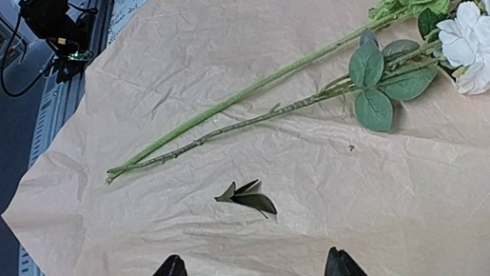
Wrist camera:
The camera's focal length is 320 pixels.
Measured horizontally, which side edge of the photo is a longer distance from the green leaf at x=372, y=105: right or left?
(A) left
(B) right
A
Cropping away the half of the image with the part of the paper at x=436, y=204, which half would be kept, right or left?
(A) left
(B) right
A
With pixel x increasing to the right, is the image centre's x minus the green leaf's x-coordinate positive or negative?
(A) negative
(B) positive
A
